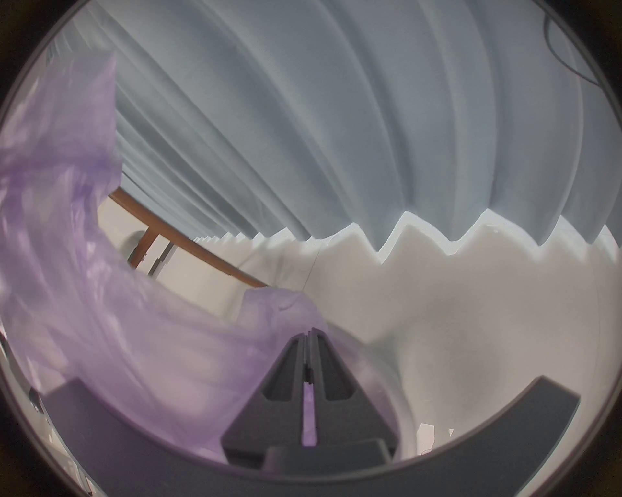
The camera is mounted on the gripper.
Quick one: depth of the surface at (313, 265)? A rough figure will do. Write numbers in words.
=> Fifty centimetres.
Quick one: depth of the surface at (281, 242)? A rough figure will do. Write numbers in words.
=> Sixty-seven centimetres.
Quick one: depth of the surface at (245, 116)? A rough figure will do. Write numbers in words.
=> Twenty-five centimetres.
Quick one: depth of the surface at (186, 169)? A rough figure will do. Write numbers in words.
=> Forty-seven centimetres.
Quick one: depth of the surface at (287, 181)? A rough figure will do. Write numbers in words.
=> Thirty-seven centimetres.
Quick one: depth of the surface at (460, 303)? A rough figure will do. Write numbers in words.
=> Twenty-four centimetres.
